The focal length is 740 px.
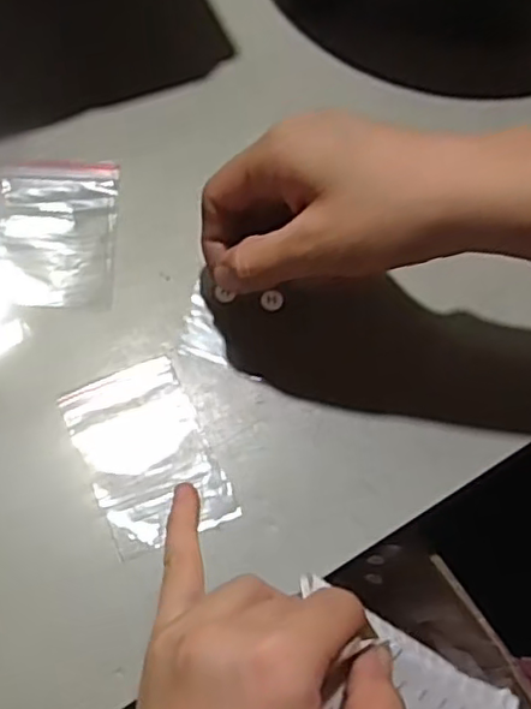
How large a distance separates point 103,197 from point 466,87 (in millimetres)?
258

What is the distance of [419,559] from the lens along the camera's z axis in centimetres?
40.0

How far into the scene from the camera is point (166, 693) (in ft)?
0.804

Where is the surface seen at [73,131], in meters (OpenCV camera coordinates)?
(-0.112, -0.126, 0.435)

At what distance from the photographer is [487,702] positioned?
32.8 centimetres

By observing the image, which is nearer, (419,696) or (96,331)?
(419,696)

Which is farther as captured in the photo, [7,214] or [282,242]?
[7,214]

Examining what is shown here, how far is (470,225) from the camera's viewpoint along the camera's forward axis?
0.304 m

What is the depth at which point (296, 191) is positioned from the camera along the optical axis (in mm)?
322

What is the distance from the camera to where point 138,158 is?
1.401 feet

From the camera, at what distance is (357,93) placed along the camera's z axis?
0.450 metres

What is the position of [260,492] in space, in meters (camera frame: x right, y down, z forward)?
(-0.004, 0.066, 0.344)

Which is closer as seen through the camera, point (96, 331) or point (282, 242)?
point (282, 242)

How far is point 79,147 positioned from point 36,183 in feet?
0.118

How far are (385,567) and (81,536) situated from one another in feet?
0.617

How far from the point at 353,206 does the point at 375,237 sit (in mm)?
15

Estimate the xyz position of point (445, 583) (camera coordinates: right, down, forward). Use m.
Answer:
(0.094, 0.123, 0.396)

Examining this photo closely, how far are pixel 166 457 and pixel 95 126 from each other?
0.675 ft

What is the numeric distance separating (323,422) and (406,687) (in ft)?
0.416

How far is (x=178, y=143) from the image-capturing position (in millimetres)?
440

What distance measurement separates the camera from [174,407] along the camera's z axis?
36.0cm
